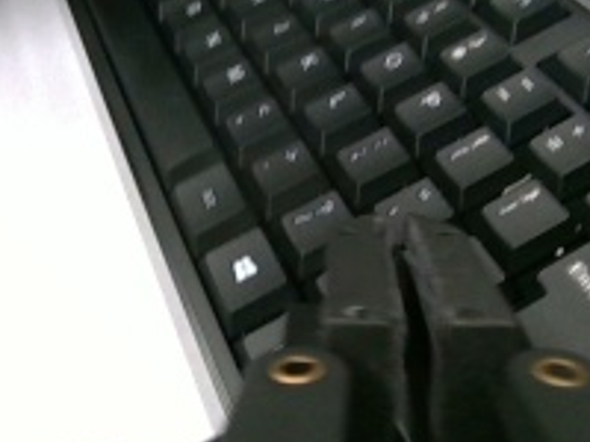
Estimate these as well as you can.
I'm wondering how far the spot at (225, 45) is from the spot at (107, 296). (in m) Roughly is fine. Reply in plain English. It comes to 0.08 m.
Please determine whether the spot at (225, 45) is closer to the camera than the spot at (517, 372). no
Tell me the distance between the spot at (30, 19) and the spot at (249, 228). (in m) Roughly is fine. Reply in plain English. Best guess: 0.16 m.
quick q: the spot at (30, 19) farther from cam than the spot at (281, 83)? yes
